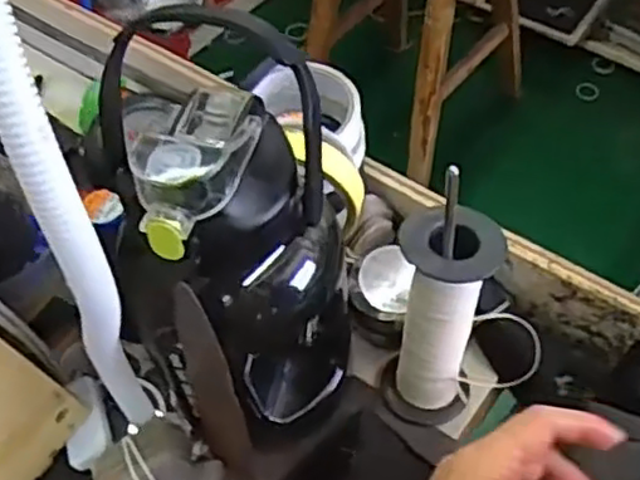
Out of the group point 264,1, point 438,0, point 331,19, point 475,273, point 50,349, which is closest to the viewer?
point 475,273

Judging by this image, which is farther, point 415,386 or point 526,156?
point 526,156

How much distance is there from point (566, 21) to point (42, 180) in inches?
72.80

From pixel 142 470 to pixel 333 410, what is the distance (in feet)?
0.42

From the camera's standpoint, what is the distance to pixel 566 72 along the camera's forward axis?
74.89 inches

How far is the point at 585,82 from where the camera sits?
6.213 feet

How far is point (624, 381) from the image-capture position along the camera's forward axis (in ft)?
1.75

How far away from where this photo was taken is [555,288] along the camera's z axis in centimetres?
52.2

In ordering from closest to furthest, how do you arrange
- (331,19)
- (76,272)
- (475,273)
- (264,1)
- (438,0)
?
(76,272) < (475,273) < (438,0) < (331,19) < (264,1)

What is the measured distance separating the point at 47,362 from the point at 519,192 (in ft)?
4.30

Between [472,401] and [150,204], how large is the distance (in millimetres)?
281

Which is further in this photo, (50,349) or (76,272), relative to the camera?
(50,349)

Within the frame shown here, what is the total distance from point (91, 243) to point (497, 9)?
4.902ft

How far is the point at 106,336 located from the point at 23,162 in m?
0.13

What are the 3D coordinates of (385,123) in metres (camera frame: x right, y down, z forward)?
(0.171, -0.303, 2.073)

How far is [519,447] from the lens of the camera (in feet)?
1.19

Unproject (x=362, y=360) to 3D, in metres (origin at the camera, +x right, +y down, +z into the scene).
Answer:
(0.030, 0.085, 0.565)

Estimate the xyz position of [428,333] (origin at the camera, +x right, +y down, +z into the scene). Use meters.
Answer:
(0.066, 0.057, 0.484)

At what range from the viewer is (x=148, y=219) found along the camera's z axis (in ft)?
1.18

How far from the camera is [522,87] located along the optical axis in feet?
6.19

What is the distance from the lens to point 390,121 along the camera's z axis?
2077mm

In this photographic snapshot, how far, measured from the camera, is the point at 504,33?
163.8 centimetres
